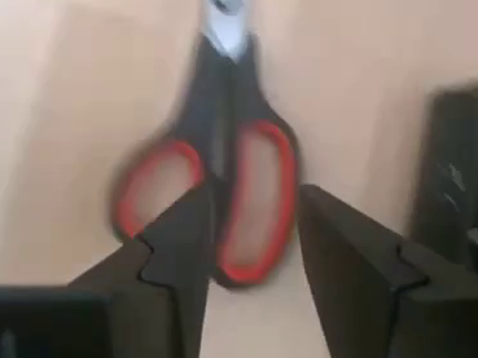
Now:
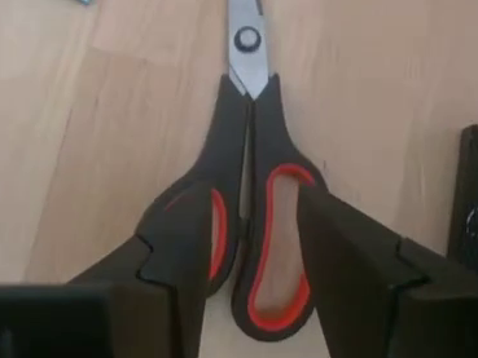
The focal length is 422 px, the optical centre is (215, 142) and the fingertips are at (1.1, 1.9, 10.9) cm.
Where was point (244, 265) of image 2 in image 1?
[218, 221]
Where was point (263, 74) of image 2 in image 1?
[242, 35]
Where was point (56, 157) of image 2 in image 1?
[32, 109]
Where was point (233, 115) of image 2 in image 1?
[210, 73]
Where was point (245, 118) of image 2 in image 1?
[223, 78]
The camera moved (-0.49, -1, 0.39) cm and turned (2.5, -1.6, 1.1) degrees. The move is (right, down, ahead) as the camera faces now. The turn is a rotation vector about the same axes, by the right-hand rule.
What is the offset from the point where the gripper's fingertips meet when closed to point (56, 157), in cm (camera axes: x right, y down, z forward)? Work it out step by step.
Same point in image 1: (32, 109)
Lens distortion: small
With the camera's turn undone = (32, 109) rotated by (-2.5, 1.6, -1.1) degrees = (46, 131)
Parallax in y = 131 - 157 = -26 px
Pixels from centre = 131 - 142 = -11 px
Depth = (focal length * move down - pixels from centre * move ahead) / parallax = (422 * (-1) - (-11) * 0.39) / (-26) = (-422 - (-4.29)) / (-26) = -417.71 / (-26) = 16.1 cm
Right of the camera = (x - centre x) * depth / focal length = (56 - 215) * 16.1 / 422 = -6.1 cm
Down from the camera = (y - centre y) * depth / focal length = (157 - 142) * 16.1 / 422 = 0.6 cm
From the fingertips = (right, down, depth) - fingertips = (-6.1, 0.6, 16.1) - (1.1, 1.9, 10.9) = (-7.2, -1.3, 5.2) cm
Is that point where the fingertips would close? no
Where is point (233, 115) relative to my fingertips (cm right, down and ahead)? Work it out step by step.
Same point in image 1: (210, 73)
Lens distortion: small
With the camera's turn undone = (210, 73) rotated by (-2.5, 1.6, -1.1) degrees = (221, 92)
Parallax in y = 92 - 115 = -23 px
Pixels from centre = 92 - 142 = -50 px
Depth = (focal length * move down - pixels from centre * move ahead) / parallax = (422 * (-1) - (-50) * 0.39) / (-23) = (-422 - (-19.5)) / (-23) = -402.5 / (-23) = 17.5 cm
Right of the camera = (x - centre x) * depth / focal length = (233 - 215) * 17.5 / 422 = 0.7 cm
Down from the camera = (y - centre y) * depth / focal length = (115 - 142) * 17.5 / 422 = -1.1 cm
From the fingertips = (right, down, depth) - fingertips = (0.7, -1.1, 17.5) - (1.1, 1.9, 10.9) = (-0.4, -3.0, 6.6) cm
Is that point where the fingertips would close? no
